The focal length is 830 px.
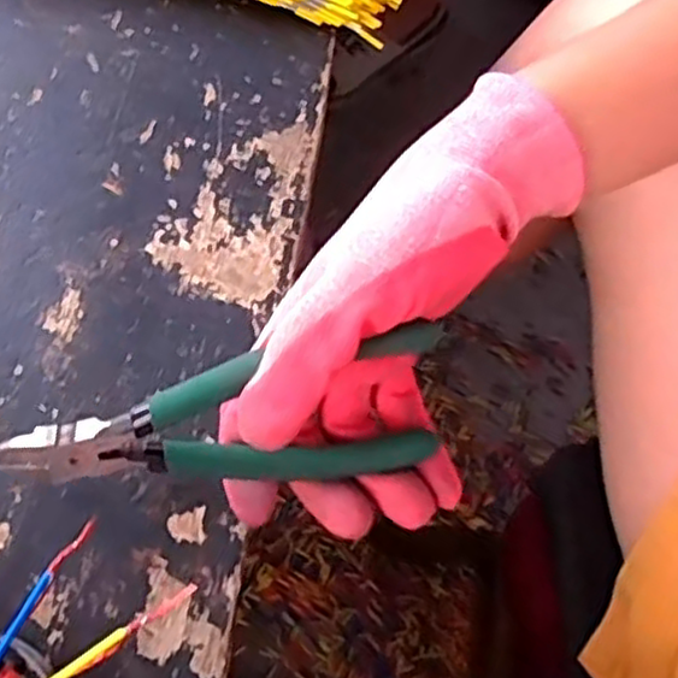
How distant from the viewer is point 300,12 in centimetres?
40.9

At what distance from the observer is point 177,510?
324 millimetres

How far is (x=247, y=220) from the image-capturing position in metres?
0.370

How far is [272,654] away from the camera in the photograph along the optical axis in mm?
837

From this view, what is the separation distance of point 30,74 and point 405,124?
77.0 cm

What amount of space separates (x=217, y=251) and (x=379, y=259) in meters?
0.133

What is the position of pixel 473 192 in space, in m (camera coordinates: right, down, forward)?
(0.041, -0.047, 0.264)

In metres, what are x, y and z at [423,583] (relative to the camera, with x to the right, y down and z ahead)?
(0.077, 0.240, 0.875)

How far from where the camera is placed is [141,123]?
381mm

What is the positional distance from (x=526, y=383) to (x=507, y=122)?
2.392 ft

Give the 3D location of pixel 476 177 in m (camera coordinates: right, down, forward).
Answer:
(0.042, -0.051, 0.266)

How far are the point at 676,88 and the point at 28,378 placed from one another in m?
0.267

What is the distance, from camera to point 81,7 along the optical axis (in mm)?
400

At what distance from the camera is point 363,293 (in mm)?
245

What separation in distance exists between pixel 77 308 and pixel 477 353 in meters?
0.684

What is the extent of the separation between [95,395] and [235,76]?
0.566ft

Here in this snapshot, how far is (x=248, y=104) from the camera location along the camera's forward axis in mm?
391

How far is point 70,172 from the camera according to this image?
1.209 ft
